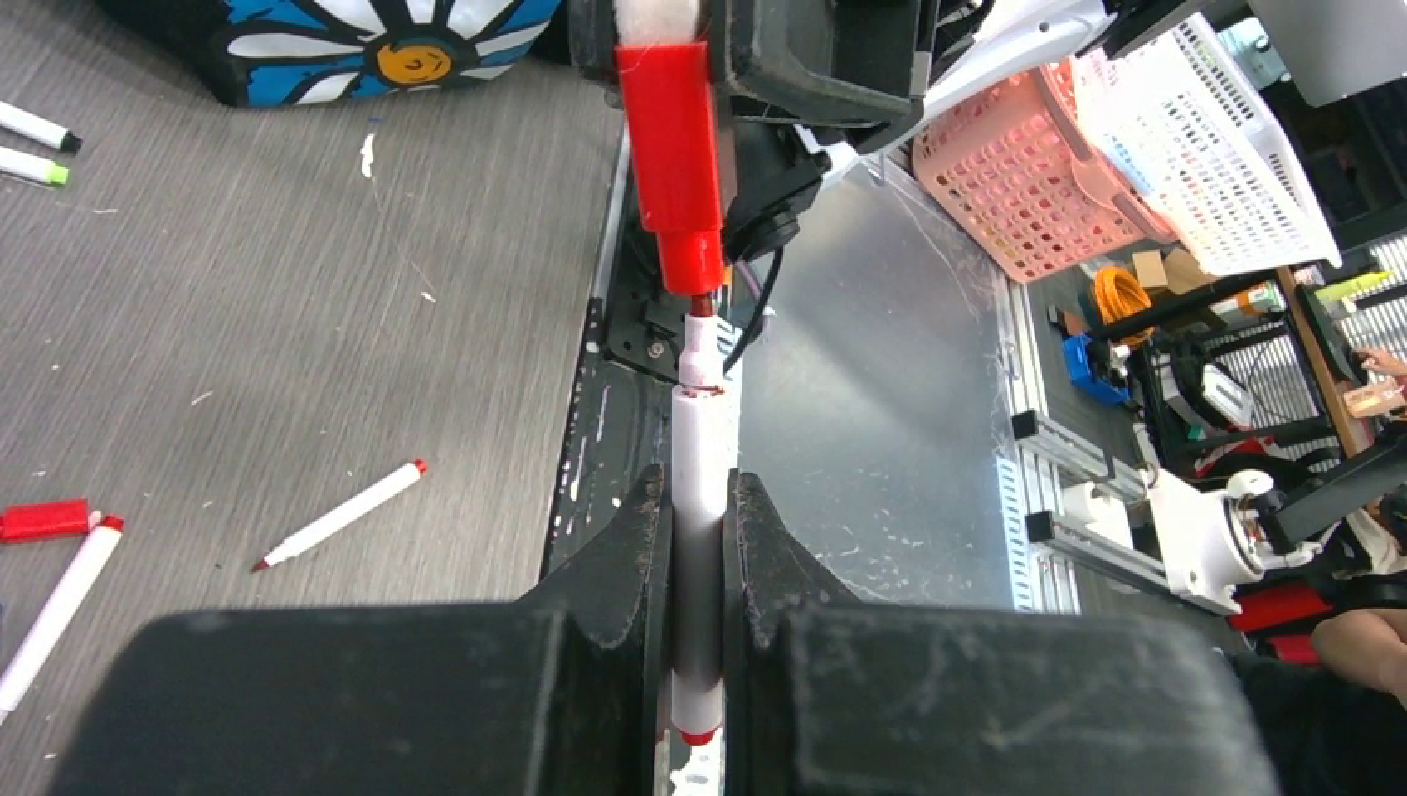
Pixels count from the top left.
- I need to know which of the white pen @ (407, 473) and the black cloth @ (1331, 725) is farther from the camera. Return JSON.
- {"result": "black cloth"}
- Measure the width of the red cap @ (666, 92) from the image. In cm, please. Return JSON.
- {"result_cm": 1.1}
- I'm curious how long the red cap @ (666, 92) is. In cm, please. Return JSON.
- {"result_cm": 3.2}
